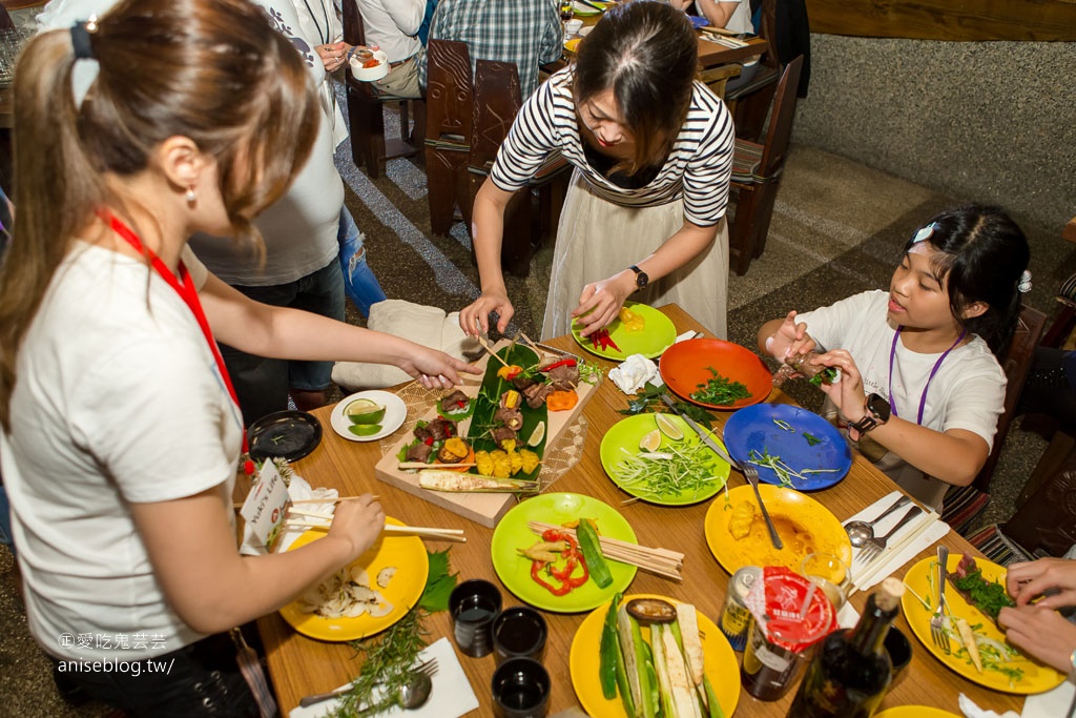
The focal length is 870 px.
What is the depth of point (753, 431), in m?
1.32
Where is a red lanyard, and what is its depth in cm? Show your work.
Pixel: (184, 295)
Edge pixels: (106, 211), (249, 450)
Size in pixels = sqrt((249 - 106)**2 + (450 - 211)**2) = 279 px
True size ~ 28.1 cm
Distance = focal length * true size / size in pixels = 870 * 28.1 / 279 = 87.6 cm
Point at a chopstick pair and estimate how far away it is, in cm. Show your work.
Pixel: (389, 526)
Edge pixels: (285, 519), (466, 538)
Size in pixels = sqrt((466 - 285)**2 + (538 - 519)**2) = 182 px
True size ~ 23.4 cm
Distance = focal length * true size / size in pixels = 870 * 23.4 / 182 = 111.9 cm
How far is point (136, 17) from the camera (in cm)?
78.2
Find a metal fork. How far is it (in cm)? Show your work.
Pixel: (345, 689)
Edge pixels: (299, 703), (436, 664)
Size in pixels = sqrt((436 - 299)**2 + (703 - 664)**2) = 142 px
True size ~ 16.1 cm
Distance = focal length * true size / size in pixels = 870 * 16.1 / 142 = 98.6 cm
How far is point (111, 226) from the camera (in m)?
0.81
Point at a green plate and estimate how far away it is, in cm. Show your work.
Pixel: (528, 537)
Edge pixels: (491, 546), (634, 567)
Size in pixels = sqrt((634 - 491)**2 + (567 - 546)**2) = 145 px
True size ~ 18.6 cm
Distance = focal length * true size / size in pixels = 870 * 18.6 / 145 = 111.6 cm
